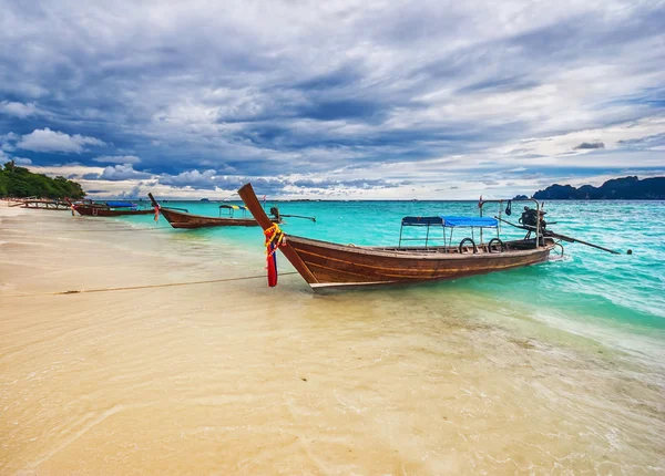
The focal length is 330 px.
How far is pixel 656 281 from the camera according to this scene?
496 inches

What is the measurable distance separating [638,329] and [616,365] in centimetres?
328

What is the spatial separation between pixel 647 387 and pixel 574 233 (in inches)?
1235

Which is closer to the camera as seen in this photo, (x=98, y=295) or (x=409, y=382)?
(x=409, y=382)

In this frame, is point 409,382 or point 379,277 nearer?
point 409,382

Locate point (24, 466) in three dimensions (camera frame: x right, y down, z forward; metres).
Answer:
(-2.45, 1.82, 2.61)

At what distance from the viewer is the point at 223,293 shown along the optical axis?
8.29 meters

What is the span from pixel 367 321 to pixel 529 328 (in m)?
3.59

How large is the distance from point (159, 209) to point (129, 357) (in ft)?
76.2

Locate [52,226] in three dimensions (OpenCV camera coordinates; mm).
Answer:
(-21630, -899, 25359)

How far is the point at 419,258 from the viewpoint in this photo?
9.57 m

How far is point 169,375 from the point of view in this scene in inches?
163

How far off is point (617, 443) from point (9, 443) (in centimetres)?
592

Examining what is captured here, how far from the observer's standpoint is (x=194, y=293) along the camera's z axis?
8094mm

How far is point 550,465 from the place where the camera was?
312 centimetres

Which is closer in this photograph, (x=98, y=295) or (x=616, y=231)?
(x=98, y=295)

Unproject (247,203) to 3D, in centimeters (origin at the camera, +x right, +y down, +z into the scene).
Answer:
(-179, -74, 691)

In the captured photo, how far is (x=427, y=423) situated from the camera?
3549 mm

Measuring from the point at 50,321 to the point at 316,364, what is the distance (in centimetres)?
478

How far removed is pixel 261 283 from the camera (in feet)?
31.7

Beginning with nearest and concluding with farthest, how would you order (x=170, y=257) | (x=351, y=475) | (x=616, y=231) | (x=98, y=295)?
1. (x=351, y=475)
2. (x=98, y=295)
3. (x=170, y=257)
4. (x=616, y=231)

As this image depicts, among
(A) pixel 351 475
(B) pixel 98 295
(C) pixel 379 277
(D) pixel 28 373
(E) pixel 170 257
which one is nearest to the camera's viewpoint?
(A) pixel 351 475

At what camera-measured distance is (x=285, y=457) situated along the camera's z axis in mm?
2916
